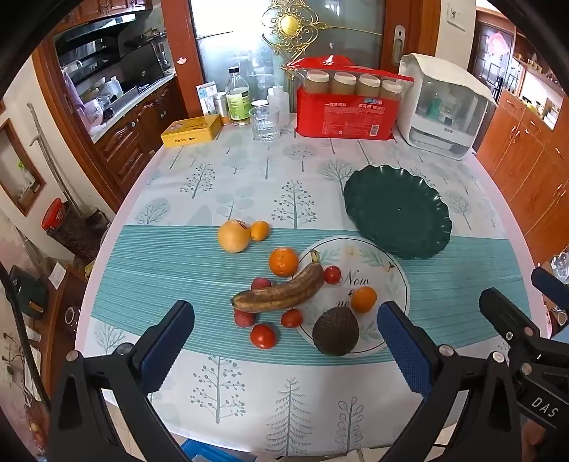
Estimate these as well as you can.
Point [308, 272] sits 31.5 cm from the camera.
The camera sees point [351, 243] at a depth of 37.2 cm.
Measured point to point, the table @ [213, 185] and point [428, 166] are 57.3 cm apart.
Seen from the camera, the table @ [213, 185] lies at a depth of 47.1 cm.
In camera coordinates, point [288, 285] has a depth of 29.3 cm.
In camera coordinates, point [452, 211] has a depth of 40.3 cm.
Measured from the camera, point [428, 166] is 49.3 cm away.
